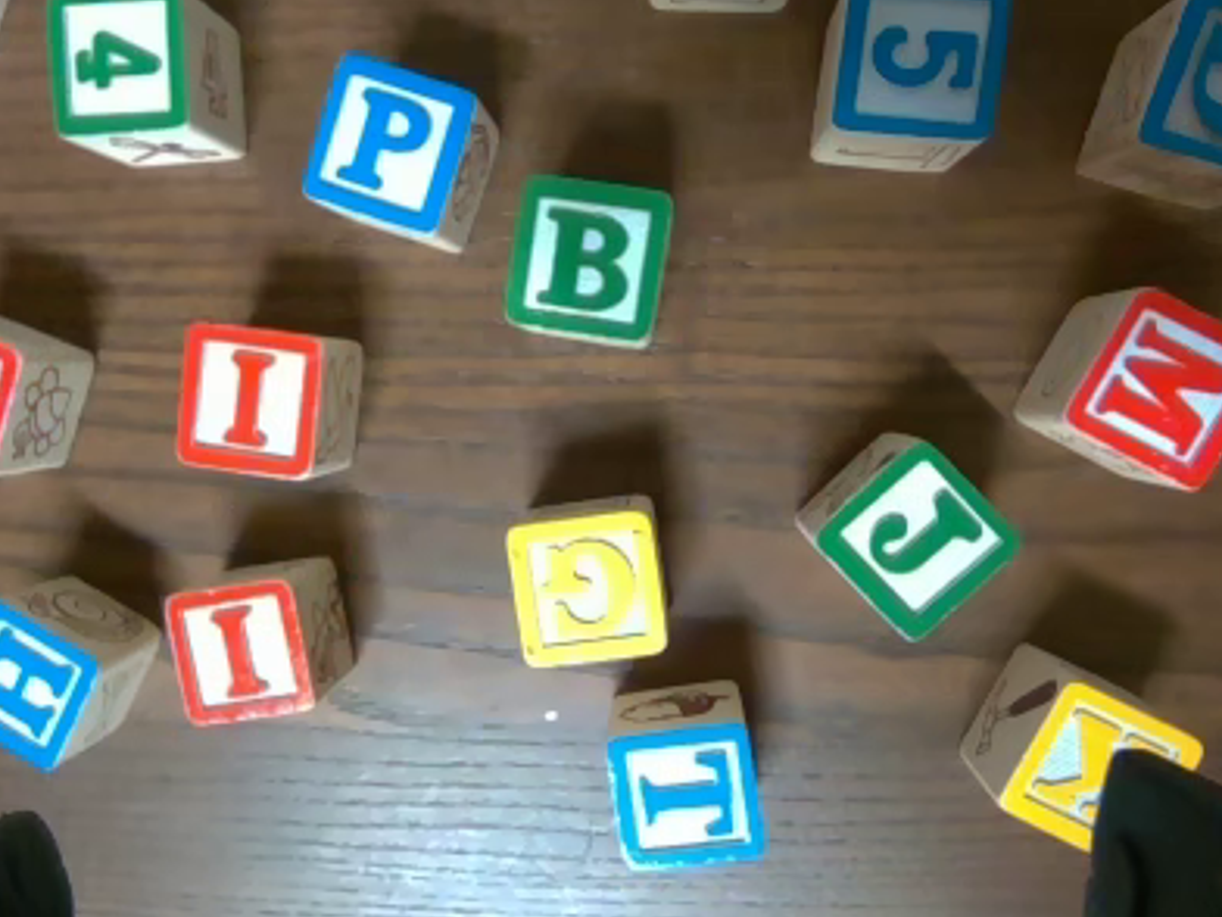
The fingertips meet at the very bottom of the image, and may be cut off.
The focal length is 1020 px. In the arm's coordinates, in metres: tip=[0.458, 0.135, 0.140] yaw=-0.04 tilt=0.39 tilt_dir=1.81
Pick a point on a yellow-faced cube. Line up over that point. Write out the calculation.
Yellow-faced cube: at (581, 547)
Spot straight below the gripper: (614, 638)
Gap right in the image ≈ -0.007 m
Gap up in the image ≈ 0.019 m
Image right, in the arm's axes = (cos(yaw), sin(yaw)) = (cos(-0.04), sin(-0.04)) = (0.999, -0.040)
Image up, in the arm's axes = (-sin(yaw), cos(yaw)) = (0.040, 0.999)
Move = gap right · image right + gap up · image up = -0.007 · (0.999, -0.040) + 0.019 · (0.040, 0.999) = (-0.006, 0.019) m
Target = tip + move = (0.458, 0.135) + (-0.006, 0.019) = (0.452, 0.154) m
Distance to move = √((-0.006)² + 0.019²) = 0.01992 m
Lined up before the move (within 0.02 m)? 0.01992 < 0.02, so yes
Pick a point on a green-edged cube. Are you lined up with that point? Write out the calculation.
Green-edged cube: at (590, 260)
Spot straight below the gripper: (614, 638)
Gap right in the image ≈ -0.005 m
Gap up in the image ≈ 0.077 m
Image right, in the arm's axes = (cos(yaw), sin(yaw)) = (cos(-0.04), sin(-0.04)) = (0.999, -0.040)
Image up, in the arm's axes = (-sin(yaw), cos(yaw)) = (0.040, 0.999)
Move = gap right · image right + gap up · image up = -0.005 · (0.999, -0.040) + 0.077 · (0.040, 0.999) = (-0.002, 0.077) m
Target = tip + move = (0.458, 0.135) + (-0.002, 0.077) = (0.456, 0.212) m
Distance to move = √((-0.002)² + 0.077²) = 0.077 m
Lined up (within 0.02 m)? 0.077 ≥ 0.02, so no
